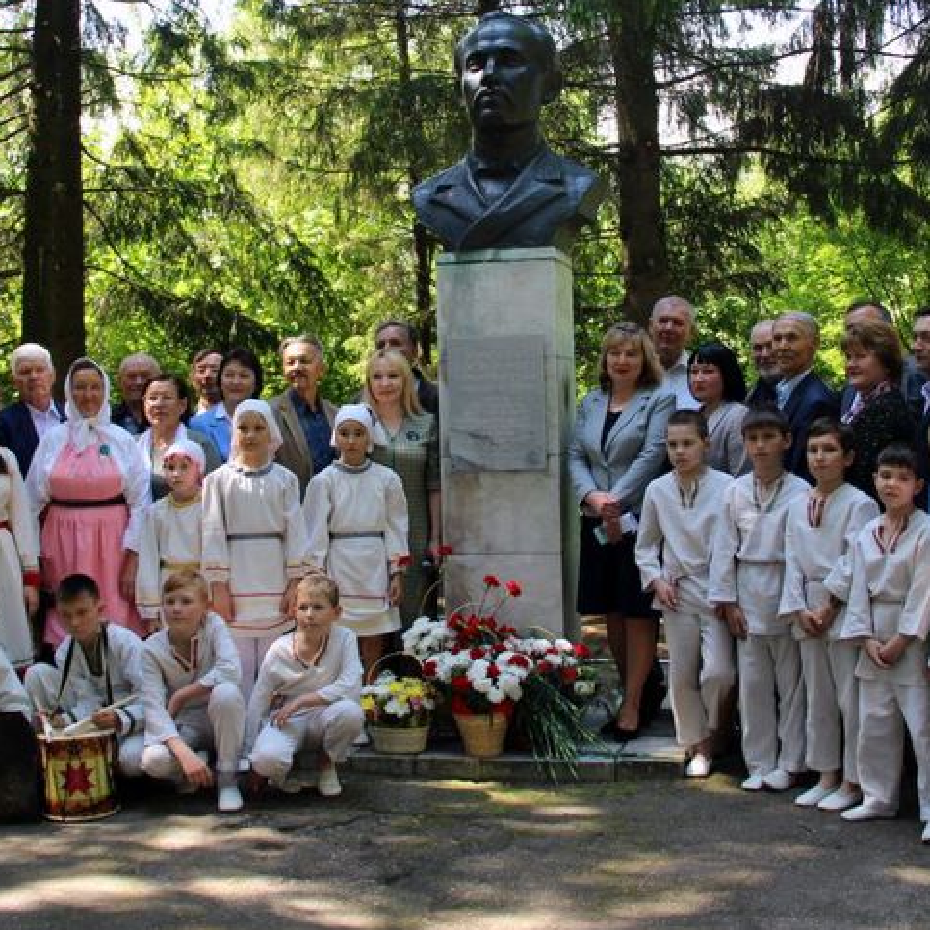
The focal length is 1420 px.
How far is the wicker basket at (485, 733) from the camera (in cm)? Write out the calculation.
Endpoints: (454, 722), (510, 722)
Real size ≈ 23.5 cm
Size in pixels = 510 − 454 = 56 px
Depth = focal length × real size / size in pixels = 1420 × 23.5 / 56 = 595.9 cm
